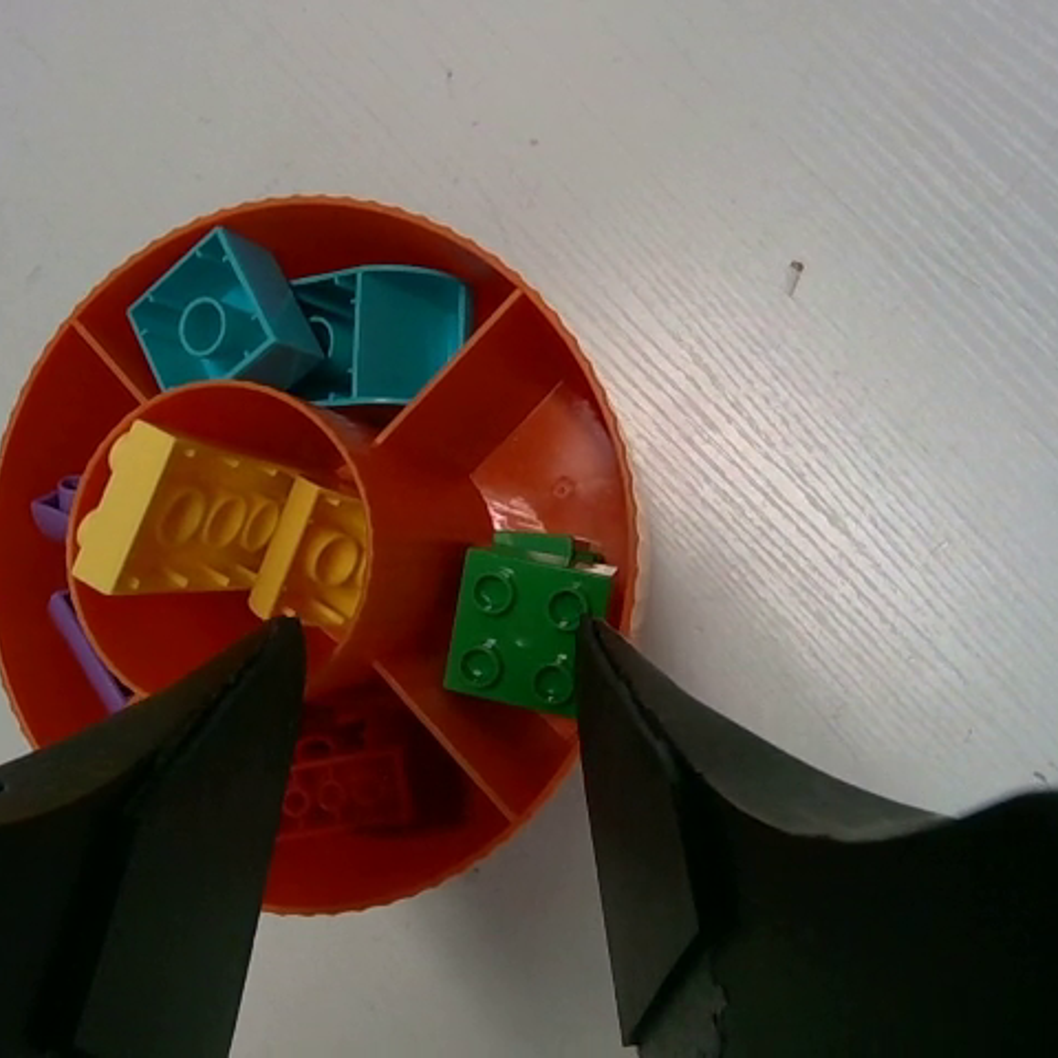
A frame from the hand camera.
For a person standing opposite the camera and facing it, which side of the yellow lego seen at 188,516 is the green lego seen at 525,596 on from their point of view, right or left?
left
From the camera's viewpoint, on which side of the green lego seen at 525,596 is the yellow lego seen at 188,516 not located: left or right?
right
